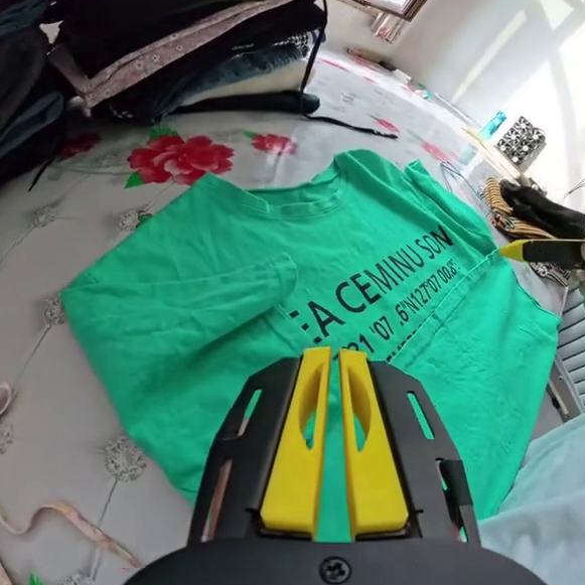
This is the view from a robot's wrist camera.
Question: Report the depth value at the surface at x=563, y=351. In inches, please. No need to be exact.
Answer: around 53 inches

Question: The surface at x=266, y=179 closer than the surface at x=185, y=503? True or false?
Answer: false

Question: how far the surface at x=260, y=207 from the surface at x=178, y=504
In inches, please. No need to be exact.
Answer: around 12 inches

Question: Which one's further back, the surface at x=178, y=504 or the surface at x=260, y=207?
Answer: the surface at x=260, y=207

Question: Could you figure out which of the surface at x=152, y=274 and the surface at x=573, y=323 is farther away?
Answer: the surface at x=573, y=323

